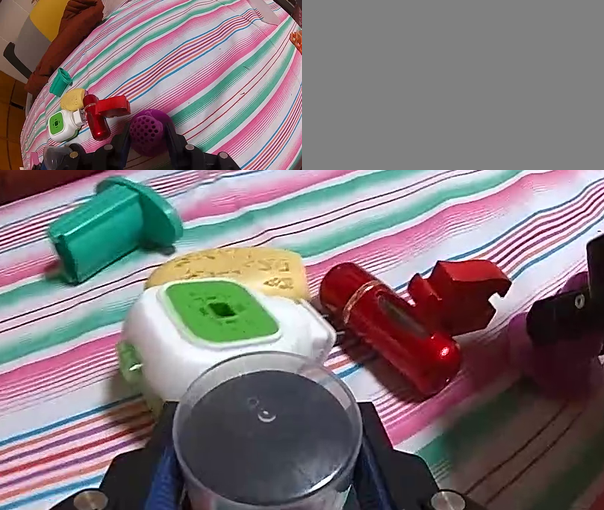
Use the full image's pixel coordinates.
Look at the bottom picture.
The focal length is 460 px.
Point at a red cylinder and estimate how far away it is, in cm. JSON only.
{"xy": [388, 327], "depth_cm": 18.2}
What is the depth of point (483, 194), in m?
0.304
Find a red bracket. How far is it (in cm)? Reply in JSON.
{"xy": [458, 285], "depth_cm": 18.4}
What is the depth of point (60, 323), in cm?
21.6
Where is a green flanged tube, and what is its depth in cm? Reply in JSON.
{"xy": [114, 225], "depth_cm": 23.9}
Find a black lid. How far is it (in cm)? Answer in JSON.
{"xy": [266, 479], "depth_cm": 9.2}
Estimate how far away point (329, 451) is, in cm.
9.6
